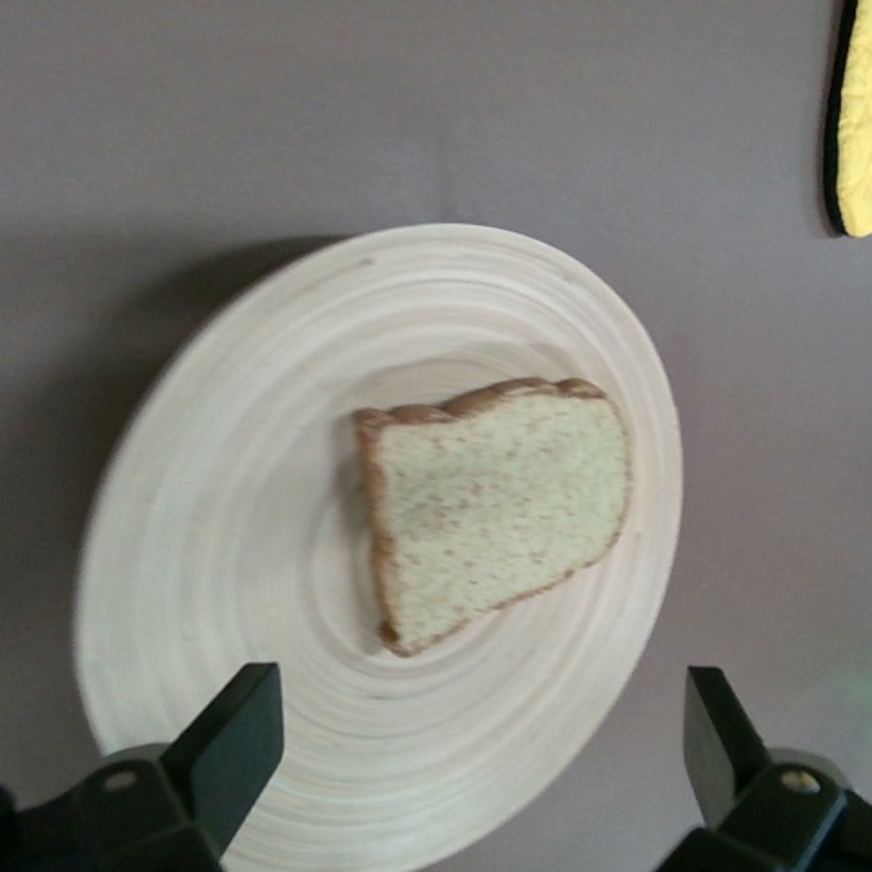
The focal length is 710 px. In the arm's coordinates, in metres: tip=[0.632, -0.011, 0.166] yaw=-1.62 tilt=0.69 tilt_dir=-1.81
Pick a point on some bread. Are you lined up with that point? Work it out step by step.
Bread: at (495, 507)
Where the gripper would land, going straight down: (257, 539)
Offset right in the picture ≈ 0.107 m
Offset up in the picture ≈ -0.006 m (as if seen from straight overhead; perspective puts the point's pixel above the landing spot)
Picture right, in the arm's axes = (cos(yaw), sin(yaw)) = (cos(-1.62), sin(-1.62)) = (-0.049, -0.999)
Picture up, in the arm's axes = (-sin(yaw), cos(yaw)) = (0.999, -0.049)
Move = offset right × picture right + offset up × picture up = 0.107 × (-0.049, -0.999) + (-0.006) × (0.999, -0.049) = (-0.011, -0.107) m
Target = tip + move = (0.632, -0.011) + (-0.011, -0.107) = (0.621, -0.118) m
Distance to move = √((-0.011)² + (-0.107)²) = 0.108 m
Lined up (within 0.02 m)? 0.108 ≥ 0.02, so no
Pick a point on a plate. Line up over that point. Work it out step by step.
Plate: at (213, 600)
Where the gripper would land, going straight down: (257, 539)
Offset right in the picture ≈ -0.021 m
Offset up in the picture ≈ -0.019 m
Picture right, in the arm's axes = (cos(yaw), sin(yaw)) = (cos(-1.62), sin(-1.62)) = (-0.049, -0.999)
Picture up, in the arm's axes = (-sin(yaw), cos(yaw)) = (0.999, -0.049)
Move = offset right × picture right + offset up × picture up = -0.021 × (-0.049, -0.999) + (-0.019) × (0.999, -0.049) = (-0.018, 0.022) m
Target = tip + move = (0.632, -0.011) + (-0.018, 0.022) = (0.614, 0.011) m
Distance to move = √((-0.018)² + 0.022²) = 0.028 m
Lined up before the move (within 0.02 m)? 0.028 ≥ 0.02, so no
